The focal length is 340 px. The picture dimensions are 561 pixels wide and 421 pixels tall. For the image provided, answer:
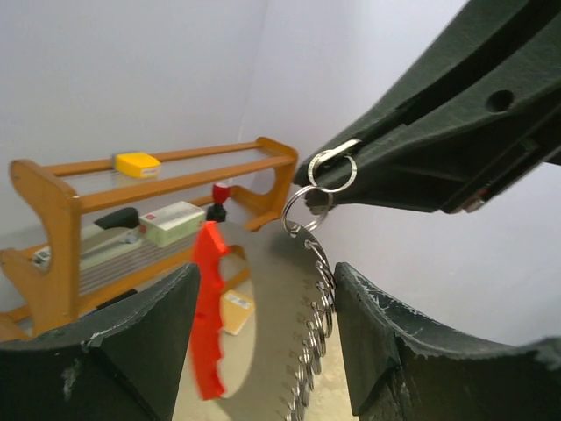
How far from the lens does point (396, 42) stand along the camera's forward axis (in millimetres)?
647

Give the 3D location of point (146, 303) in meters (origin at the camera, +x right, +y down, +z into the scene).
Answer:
(-0.039, 0.025, 0.096)

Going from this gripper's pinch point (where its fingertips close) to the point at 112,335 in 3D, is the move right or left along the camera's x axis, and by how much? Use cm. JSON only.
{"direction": "left", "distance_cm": 2.9}

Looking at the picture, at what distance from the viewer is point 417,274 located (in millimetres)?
719

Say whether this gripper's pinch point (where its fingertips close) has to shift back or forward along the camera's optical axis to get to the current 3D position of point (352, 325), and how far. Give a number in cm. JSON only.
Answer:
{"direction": "back", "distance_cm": 3.4}

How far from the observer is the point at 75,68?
1.554 ft

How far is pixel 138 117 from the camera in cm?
59.2

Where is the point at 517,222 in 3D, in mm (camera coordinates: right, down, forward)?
(421, 16, 611)

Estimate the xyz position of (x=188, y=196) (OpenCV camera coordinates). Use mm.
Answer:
(-194, -35, 682)

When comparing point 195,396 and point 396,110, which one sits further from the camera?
point 195,396

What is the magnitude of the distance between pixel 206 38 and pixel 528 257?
72.6 cm

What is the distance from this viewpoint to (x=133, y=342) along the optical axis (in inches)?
3.19

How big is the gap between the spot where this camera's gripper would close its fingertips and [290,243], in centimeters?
1.9

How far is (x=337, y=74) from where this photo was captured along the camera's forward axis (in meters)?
0.716

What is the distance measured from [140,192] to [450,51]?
354mm

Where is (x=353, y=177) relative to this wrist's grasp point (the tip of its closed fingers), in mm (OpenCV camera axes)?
(36, -39, -12)

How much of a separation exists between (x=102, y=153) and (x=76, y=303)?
281mm

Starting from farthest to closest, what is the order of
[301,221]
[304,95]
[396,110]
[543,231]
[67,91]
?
[301,221], [304,95], [543,231], [67,91], [396,110]

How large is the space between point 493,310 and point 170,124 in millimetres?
730

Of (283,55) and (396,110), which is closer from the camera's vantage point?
(396,110)

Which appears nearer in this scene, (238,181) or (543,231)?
(543,231)

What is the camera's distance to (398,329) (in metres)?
0.082

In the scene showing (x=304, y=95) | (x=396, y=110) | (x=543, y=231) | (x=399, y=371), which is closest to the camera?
(x=399, y=371)

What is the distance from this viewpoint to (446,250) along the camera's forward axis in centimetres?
68.0

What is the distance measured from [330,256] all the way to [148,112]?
49.8 centimetres

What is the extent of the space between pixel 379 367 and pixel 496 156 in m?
0.115

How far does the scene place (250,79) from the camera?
818 mm
